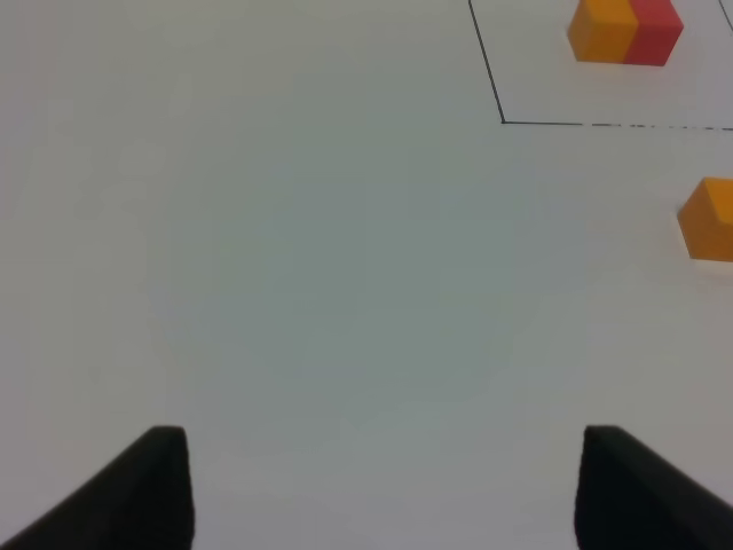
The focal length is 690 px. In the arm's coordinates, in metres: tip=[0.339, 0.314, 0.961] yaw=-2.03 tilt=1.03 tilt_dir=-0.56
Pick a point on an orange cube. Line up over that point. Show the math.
Orange cube: at (710, 217)
Going straight down, the gripper lands: below the image
Error right in the image ≈ 0.251 m
Error up in the image ≈ 0.246 m
Image right, in the arm's axes = (cos(yaw), sin(yaw)) = (cos(-2.03), sin(-2.03)) = (-0.443, -0.896)
Image up, in the arm's axes = (-sin(yaw), cos(yaw)) = (0.896, -0.443)
Move = error right * image right + error up * image up = 0.251 * (-0.443, -0.896) + 0.246 * (0.896, -0.443) = (0.109, -0.334) m
New position = tip + move = (0.339, 0.314) + (0.109, -0.334) = (0.448, -0.020) m
Distance to move = sqrt(0.109^2 + (-0.334)^2) = 0.351 m
Already lined up (within 0.02 m)? 0.351 >= 0.02, so no
